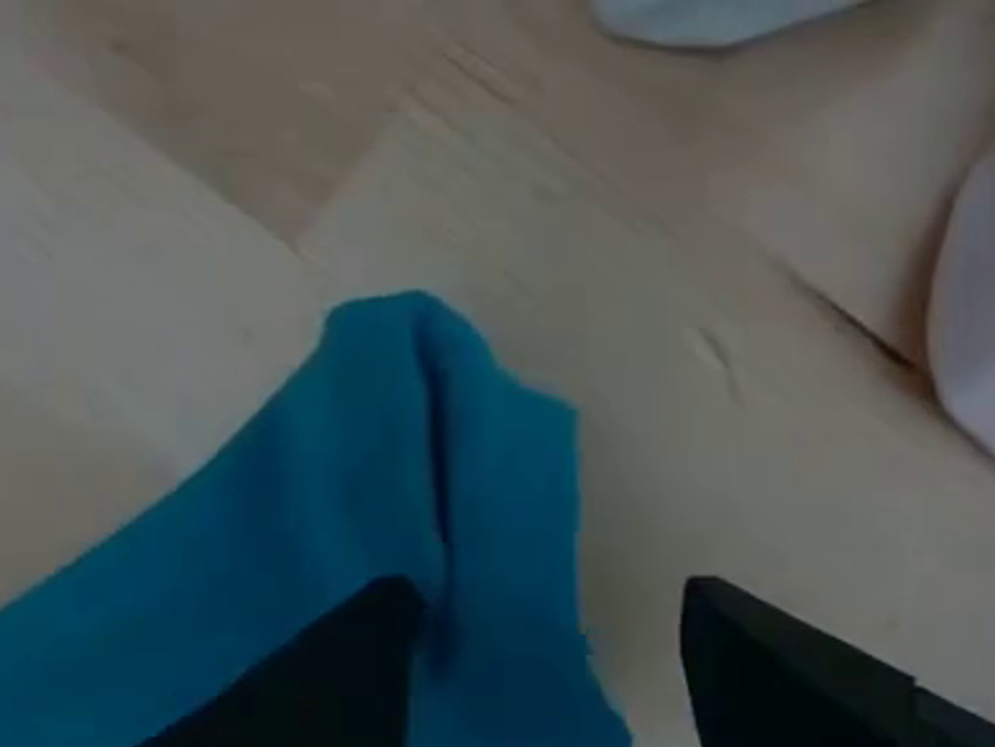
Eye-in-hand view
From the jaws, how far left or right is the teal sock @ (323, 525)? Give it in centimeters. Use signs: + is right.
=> -3.2
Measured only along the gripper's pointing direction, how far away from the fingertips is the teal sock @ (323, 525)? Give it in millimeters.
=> 14
